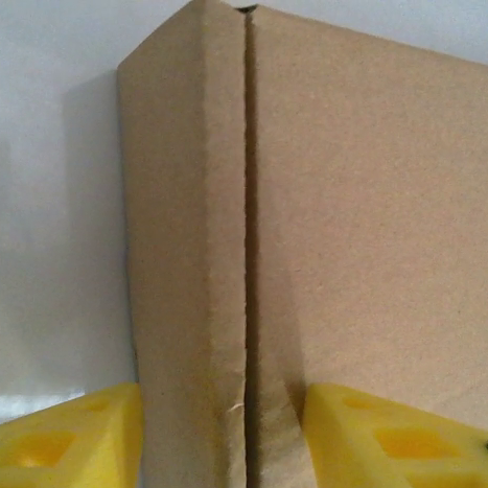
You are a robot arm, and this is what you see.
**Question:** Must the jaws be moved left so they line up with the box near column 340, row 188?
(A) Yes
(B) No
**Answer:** B

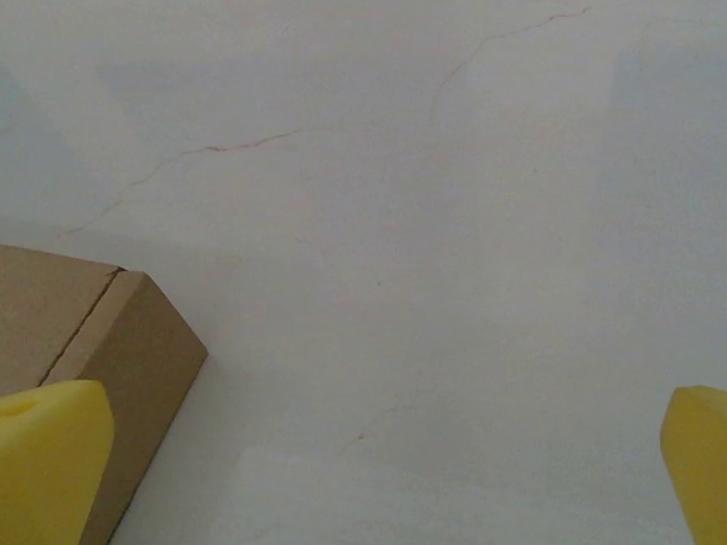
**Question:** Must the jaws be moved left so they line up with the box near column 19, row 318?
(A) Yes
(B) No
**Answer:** A

